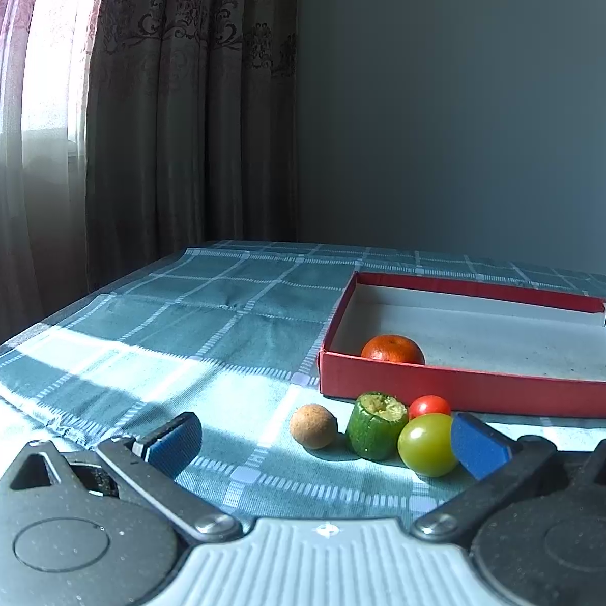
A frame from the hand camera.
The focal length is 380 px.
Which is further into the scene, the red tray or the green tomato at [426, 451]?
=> the red tray
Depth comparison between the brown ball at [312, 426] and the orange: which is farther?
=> the orange
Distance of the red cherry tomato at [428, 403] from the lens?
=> 8.4 inches
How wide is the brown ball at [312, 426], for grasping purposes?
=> 1.0 inches
